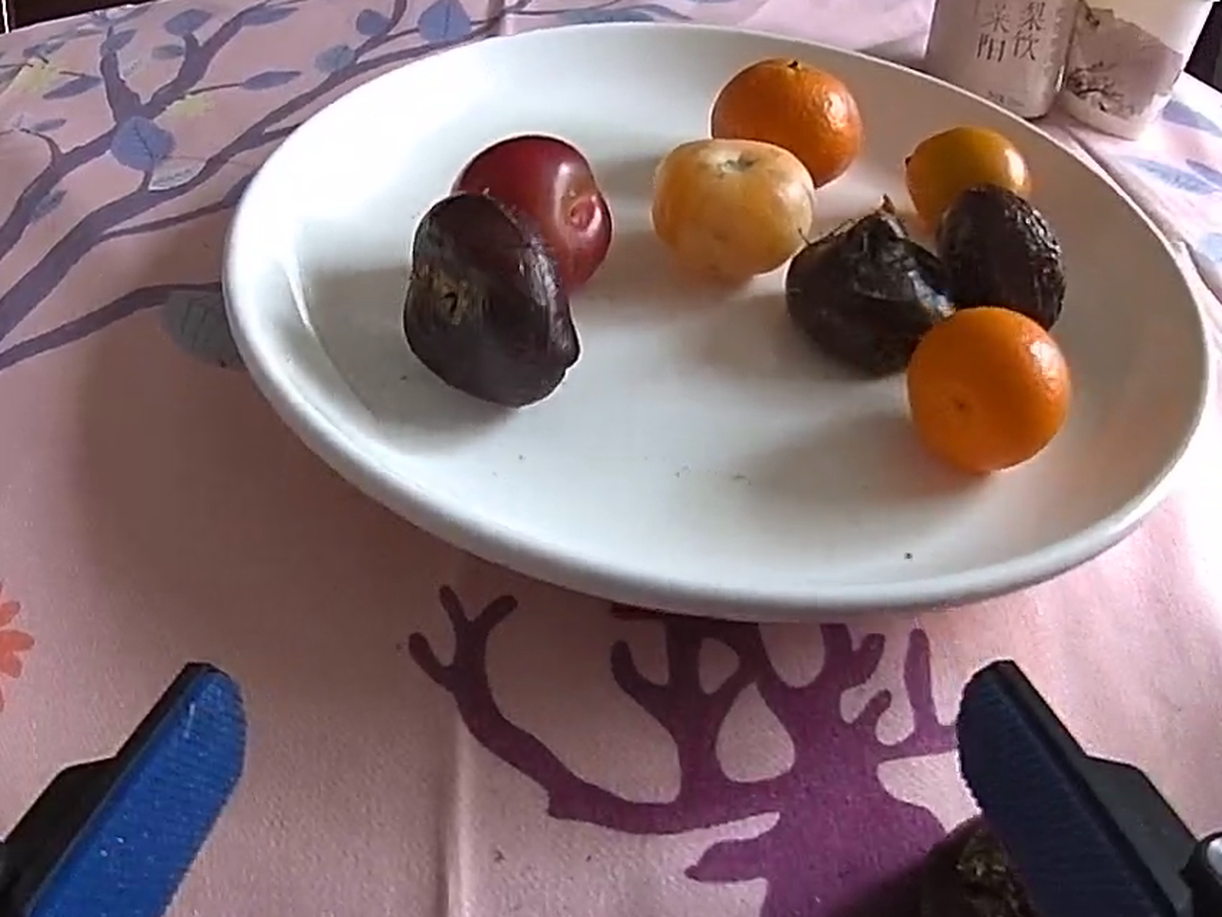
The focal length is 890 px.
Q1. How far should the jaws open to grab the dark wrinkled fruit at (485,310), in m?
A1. 0.035

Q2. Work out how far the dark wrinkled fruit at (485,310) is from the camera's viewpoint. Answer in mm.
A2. 172

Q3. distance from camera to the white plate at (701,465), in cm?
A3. 18.5

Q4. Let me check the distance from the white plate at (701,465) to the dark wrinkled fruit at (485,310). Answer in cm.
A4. 5.5

